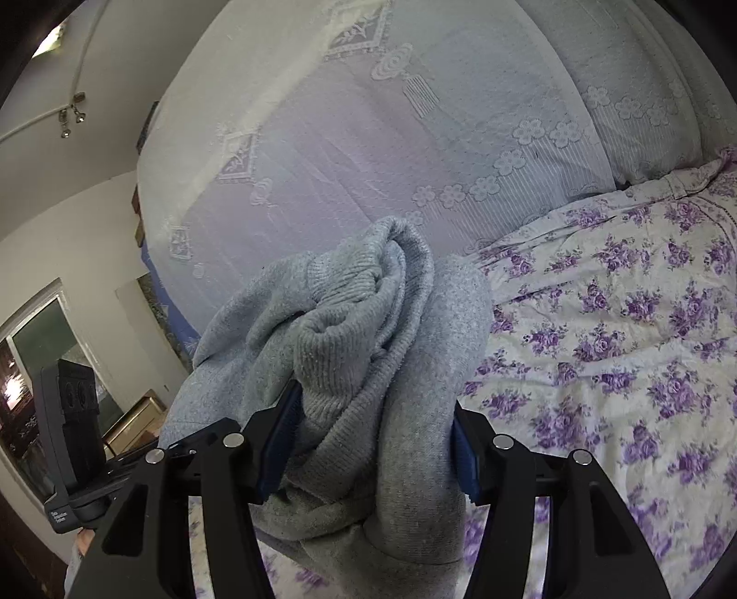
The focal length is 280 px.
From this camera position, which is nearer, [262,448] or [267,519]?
[262,448]

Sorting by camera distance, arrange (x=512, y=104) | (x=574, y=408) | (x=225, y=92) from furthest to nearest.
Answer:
1. (x=225, y=92)
2. (x=512, y=104)
3. (x=574, y=408)

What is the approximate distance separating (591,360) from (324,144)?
23.56 inches

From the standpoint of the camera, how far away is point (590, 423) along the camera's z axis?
0.219 meters

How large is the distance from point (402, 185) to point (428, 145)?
3.79 inches

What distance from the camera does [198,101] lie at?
558 mm

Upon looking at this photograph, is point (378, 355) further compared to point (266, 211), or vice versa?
point (266, 211)

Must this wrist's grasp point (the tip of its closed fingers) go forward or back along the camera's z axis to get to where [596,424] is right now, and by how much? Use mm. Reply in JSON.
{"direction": "forward", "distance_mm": 84}

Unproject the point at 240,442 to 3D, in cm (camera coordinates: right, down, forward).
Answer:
(-3.9, 3.8, 7.2)

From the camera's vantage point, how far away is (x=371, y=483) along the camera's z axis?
100 mm

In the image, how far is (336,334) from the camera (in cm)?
9.1

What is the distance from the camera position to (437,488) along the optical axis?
8.5 cm

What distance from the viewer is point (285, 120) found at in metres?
0.508

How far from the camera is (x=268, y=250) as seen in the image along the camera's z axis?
0.714 m

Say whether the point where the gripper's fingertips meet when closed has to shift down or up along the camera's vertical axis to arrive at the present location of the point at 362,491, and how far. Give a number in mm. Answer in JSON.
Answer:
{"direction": "down", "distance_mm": 35}

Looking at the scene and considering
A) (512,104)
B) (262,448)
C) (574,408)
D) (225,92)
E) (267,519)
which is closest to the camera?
(262,448)

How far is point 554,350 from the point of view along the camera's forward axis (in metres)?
0.322

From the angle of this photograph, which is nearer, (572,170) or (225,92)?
(572,170)

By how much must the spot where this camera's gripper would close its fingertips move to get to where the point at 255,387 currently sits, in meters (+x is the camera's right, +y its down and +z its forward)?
(-0.063, 0.003, 0.013)

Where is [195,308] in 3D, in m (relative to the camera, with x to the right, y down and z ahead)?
(-0.723, -0.025, 1.014)

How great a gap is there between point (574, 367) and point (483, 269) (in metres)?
0.218

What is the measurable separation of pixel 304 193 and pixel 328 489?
24.07 inches

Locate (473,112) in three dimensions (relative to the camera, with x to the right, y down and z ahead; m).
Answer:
(0.158, -0.309, 0.333)

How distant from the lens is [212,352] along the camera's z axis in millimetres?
181

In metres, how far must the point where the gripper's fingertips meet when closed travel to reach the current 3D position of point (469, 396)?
0.295

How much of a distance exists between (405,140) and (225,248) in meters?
0.617

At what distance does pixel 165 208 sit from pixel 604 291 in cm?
125.6
